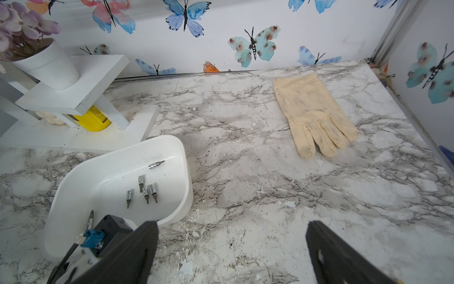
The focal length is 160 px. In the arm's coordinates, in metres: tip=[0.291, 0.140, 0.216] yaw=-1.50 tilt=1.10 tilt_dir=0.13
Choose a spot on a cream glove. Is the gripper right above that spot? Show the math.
Cream glove: pixel (314, 114)
Spot straight below the gripper: (244, 253)
Gap right in the picture ≈ 0.180 m
Gap up in the picture ≈ 0.254 m
Picture right, in the arm's axes = (cos(yaw), sin(yaw)) = (cos(-1.50), sin(-1.50)) = (0.071, -0.997)
Picture up, in the arm's axes = (-sin(yaw), cos(yaw)) = (0.997, 0.071)
Move = gap right * picture right + gap up * picture up = 0.180 * (0.071, -0.997) + 0.254 * (0.997, 0.071) = (0.266, -0.161) m
Target = tip + move = (0.291, 0.140) + (0.266, -0.161) = (0.557, -0.021) m
Length of the move = sqrt(0.266^2 + (-0.161)^2) = 0.311 m
Lined up (within 0.02 m)? 0.311 >= 0.02, so no
